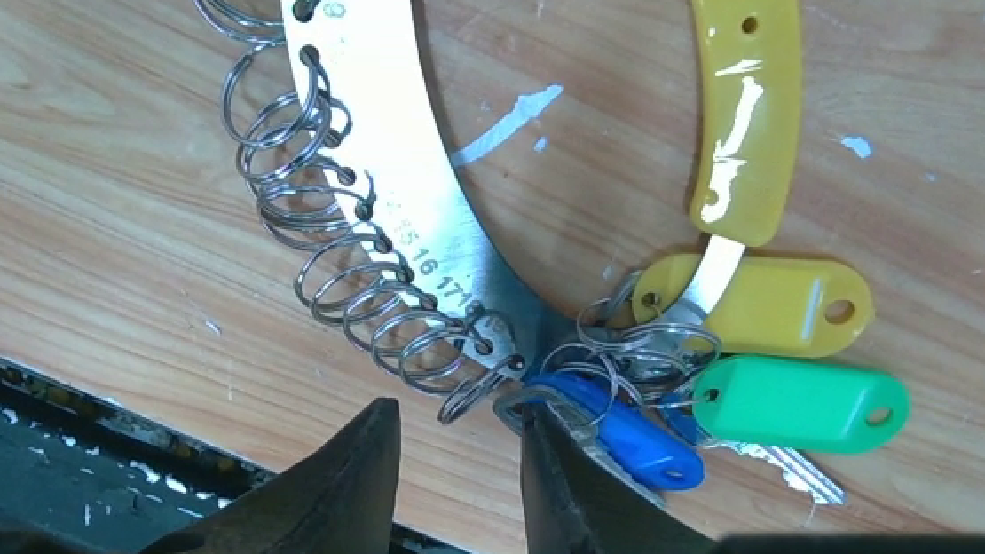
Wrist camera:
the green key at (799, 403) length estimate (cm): 4.8
